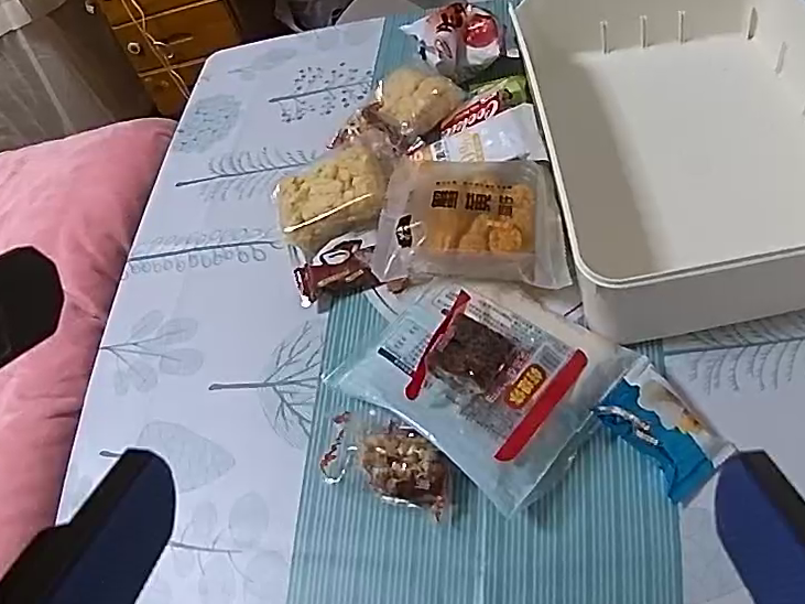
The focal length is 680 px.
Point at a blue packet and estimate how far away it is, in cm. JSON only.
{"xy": [648, 410], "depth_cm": 36.4}
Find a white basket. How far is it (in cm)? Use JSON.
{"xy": [732, 172], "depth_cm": 47.9}
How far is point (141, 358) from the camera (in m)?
0.48
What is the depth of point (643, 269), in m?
0.44
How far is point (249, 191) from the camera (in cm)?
56.8
